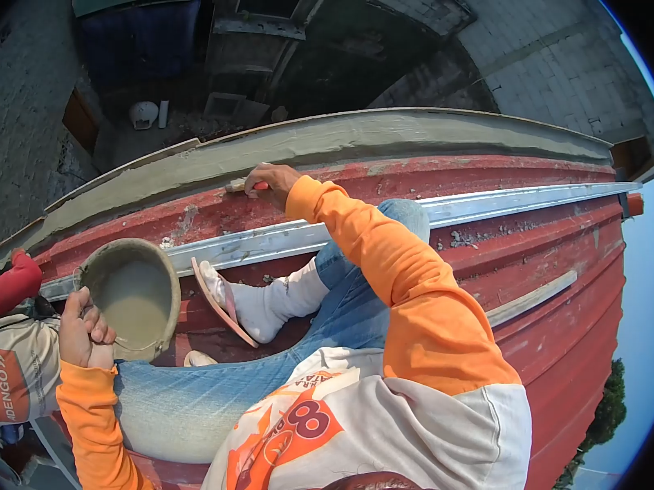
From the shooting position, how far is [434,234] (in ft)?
2.012

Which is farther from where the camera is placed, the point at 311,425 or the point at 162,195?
the point at 162,195

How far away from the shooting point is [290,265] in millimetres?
581

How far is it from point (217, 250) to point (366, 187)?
1.224 feet

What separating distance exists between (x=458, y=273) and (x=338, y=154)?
1.446 ft

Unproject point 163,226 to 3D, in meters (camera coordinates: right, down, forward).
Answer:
(-0.409, -0.050, 0.534)

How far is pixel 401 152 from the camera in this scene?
59.8cm

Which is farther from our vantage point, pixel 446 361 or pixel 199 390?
pixel 199 390

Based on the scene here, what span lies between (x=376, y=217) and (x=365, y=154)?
0.313m

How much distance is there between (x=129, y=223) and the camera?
0.501 meters

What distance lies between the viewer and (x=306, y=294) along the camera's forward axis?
1.593 ft

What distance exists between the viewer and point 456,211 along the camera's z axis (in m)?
0.572

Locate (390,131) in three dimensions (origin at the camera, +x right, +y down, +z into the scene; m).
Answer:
(0.161, -0.281, 0.563)

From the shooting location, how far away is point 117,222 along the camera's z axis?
0.498m

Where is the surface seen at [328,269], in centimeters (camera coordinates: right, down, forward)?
(0.3, 4.5, 46.6)

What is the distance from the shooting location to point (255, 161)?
54.3 centimetres

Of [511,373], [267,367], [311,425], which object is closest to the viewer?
[511,373]

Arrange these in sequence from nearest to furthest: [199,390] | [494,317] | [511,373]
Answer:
1. [511,373]
2. [199,390]
3. [494,317]

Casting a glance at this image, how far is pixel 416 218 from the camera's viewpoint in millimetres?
439

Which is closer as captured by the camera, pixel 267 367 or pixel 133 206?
pixel 267 367

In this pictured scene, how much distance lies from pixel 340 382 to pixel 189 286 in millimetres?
446

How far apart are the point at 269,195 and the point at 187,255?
284mm

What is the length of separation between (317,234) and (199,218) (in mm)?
292
